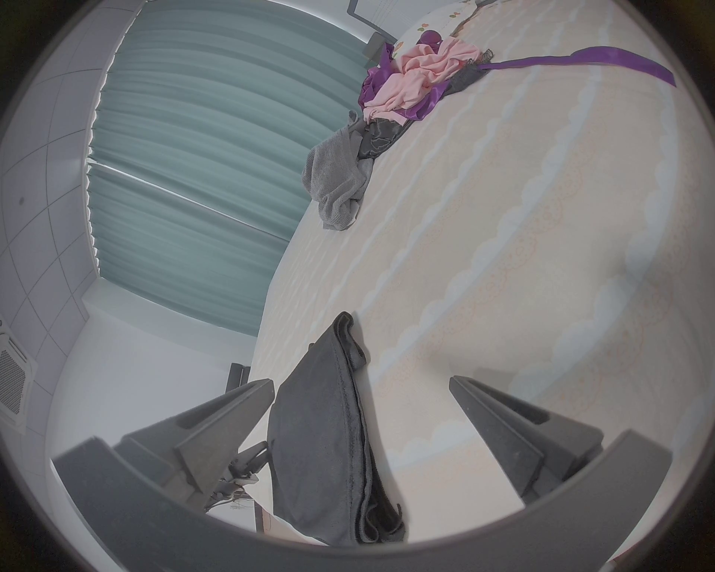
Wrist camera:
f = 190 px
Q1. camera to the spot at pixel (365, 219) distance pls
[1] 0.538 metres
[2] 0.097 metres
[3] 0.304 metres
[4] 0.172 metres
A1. 3

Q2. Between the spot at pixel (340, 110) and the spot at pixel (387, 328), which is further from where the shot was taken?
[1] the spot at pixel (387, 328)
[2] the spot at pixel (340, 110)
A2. 2

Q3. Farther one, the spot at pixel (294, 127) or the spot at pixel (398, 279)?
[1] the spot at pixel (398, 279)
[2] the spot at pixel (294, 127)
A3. 2

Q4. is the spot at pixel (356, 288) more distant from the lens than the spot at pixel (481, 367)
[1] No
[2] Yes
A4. 2

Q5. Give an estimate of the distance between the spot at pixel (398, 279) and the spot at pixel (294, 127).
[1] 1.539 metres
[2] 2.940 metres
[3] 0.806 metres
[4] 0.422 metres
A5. 1

